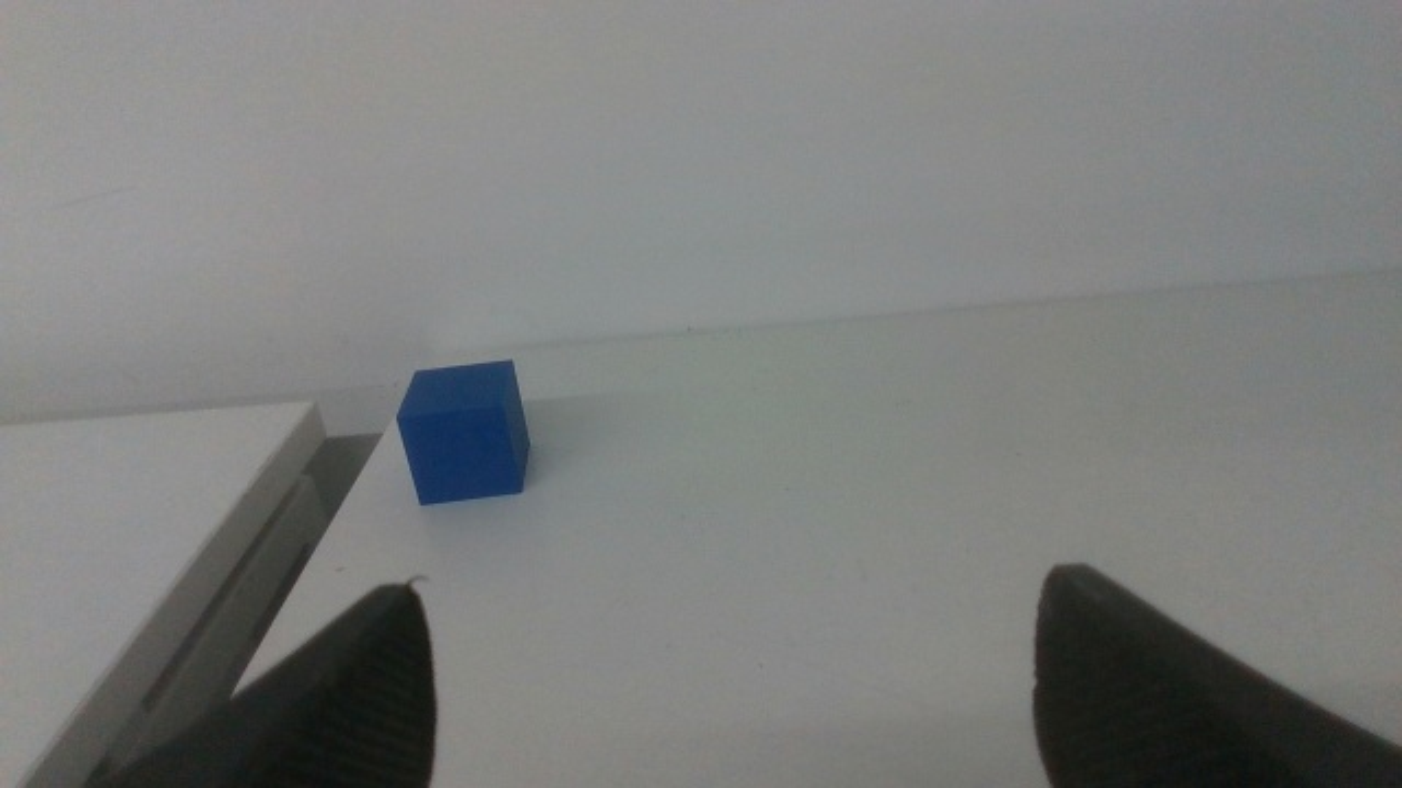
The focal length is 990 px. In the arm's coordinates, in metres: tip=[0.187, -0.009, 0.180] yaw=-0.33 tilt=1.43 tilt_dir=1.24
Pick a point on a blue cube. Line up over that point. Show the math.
Blue cube: at (465, 430)
Where the gripper would land: below the image
Gap right in the image ≈ -0.122 m
Gap up in the image ≈ 0.312 m
Image right, in the arm's axes = (cos(yaw), sin(yaw)) = (cos(-0.33), sin(-0.33)) = (0.946, -0.324)
Image up, in the arm's axes = (-sin(yaw), cos(yaw)) = (0.324, 0.946)
Move = gap right × image right + gap up × image up = -0.122 × (0.946, -0.324) + 0.312 × (0.324, 0.946) = (-0.014, 0.335) m
Target = tip + move = (0.187, -0.009) + (-0.014, 0.335) = (0.173, 0.326) m
Distance to move = √((-0.014)² + 0.335²) = 0.335 m
Lined up to begin with (within 0.02 m)? 0.335 ≥ 0.02, so no
